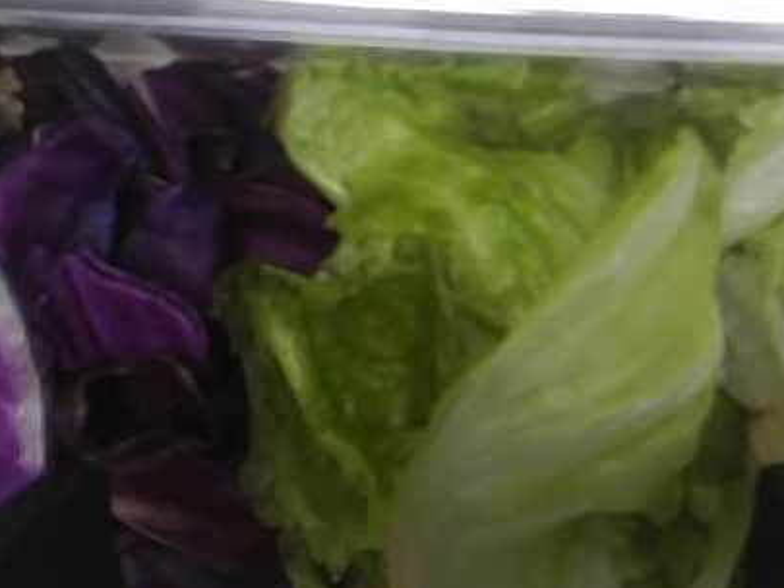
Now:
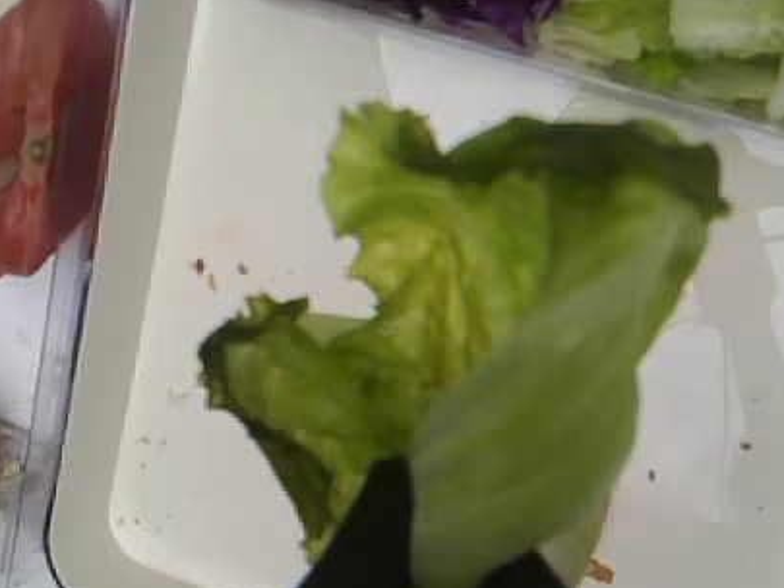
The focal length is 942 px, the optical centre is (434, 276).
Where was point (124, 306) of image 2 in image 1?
out of view
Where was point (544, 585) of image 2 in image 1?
on the gripper
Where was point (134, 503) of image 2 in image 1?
out of view
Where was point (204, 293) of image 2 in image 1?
out of view
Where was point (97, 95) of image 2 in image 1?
out of view
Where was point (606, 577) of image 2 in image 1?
out of view
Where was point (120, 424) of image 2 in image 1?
out of view
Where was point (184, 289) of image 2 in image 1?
out of view
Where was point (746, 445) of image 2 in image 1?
out of view
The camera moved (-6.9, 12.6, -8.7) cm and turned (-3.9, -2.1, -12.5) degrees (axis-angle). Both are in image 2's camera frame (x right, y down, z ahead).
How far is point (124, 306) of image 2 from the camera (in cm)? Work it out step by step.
Match in image 1: out of view, so can't triangulate
Depth ~ 31.9 cm
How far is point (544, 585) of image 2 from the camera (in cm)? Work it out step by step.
Match in image 1: it moves with the camera, so can't triangulate
Depth ~ 8.7 cm
